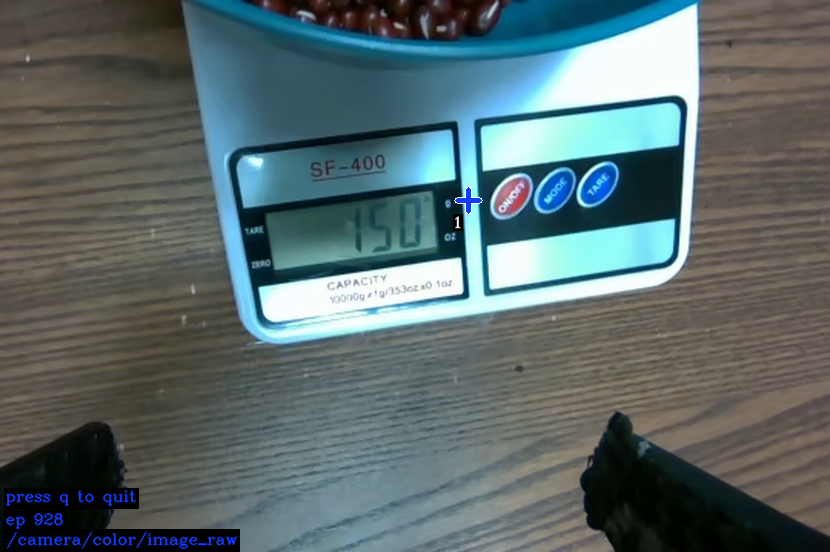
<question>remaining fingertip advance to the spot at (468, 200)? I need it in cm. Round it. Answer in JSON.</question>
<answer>{"estimate_cm": 8}</answer>
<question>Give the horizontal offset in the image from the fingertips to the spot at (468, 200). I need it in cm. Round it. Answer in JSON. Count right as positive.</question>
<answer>{"right_cm": 3}</answer>
